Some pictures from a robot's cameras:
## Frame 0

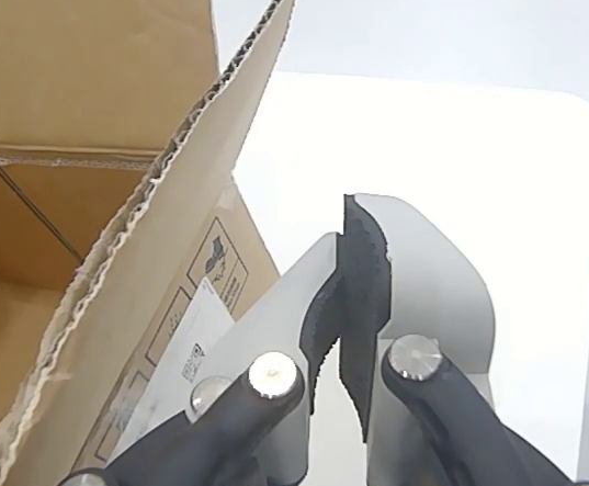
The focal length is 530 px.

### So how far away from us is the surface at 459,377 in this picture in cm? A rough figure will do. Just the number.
8

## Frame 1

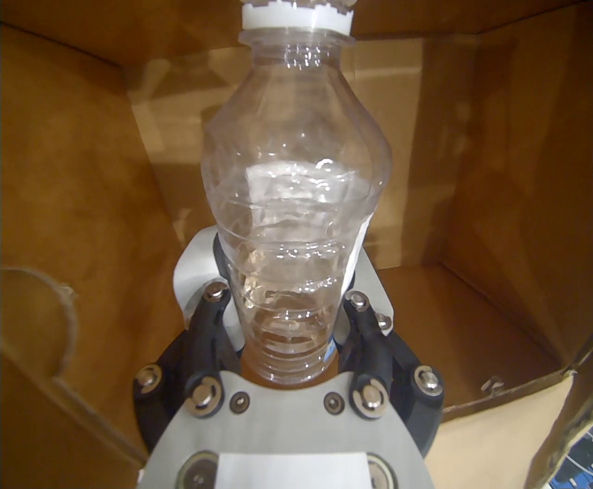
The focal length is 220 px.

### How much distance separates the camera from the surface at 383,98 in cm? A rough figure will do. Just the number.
18

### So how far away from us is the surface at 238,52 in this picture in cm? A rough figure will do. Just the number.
16

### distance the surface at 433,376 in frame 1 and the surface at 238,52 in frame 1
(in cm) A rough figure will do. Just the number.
22

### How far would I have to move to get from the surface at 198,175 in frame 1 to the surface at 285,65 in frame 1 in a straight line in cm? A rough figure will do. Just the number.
15

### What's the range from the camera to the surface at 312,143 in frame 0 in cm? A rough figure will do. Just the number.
49

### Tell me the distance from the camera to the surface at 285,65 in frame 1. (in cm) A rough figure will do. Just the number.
6

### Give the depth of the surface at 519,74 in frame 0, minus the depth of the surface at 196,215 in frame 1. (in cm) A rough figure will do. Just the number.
118

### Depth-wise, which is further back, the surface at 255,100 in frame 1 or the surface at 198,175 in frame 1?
surface at 198,175 in frame 1

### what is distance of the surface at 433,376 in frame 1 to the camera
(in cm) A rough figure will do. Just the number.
7

